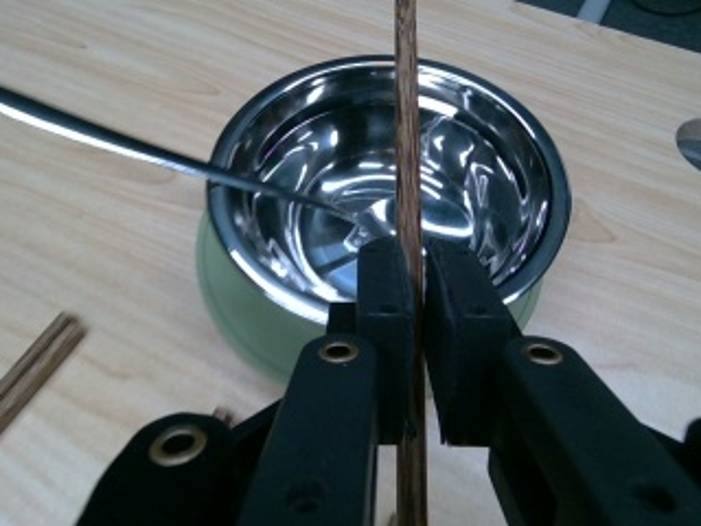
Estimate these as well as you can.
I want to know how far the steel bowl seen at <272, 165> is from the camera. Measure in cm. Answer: 20.8 cm
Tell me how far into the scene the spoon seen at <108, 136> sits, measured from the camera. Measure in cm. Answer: 16.1 cm
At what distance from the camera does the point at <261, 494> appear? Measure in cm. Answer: 4.8 cm
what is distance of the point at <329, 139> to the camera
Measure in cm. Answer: 22.2 cm
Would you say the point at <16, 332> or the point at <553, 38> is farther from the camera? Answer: the point at <553, 38>
